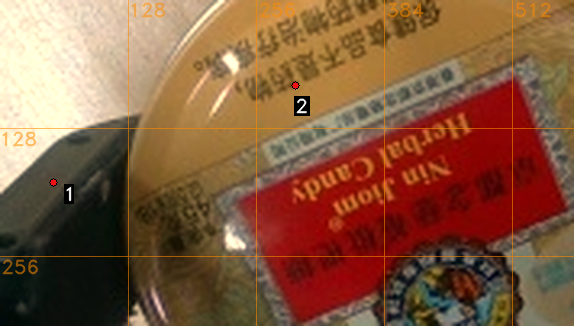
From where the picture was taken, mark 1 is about eight centimetres away.
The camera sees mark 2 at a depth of eight centimetres.
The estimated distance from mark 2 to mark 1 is three centimetres.
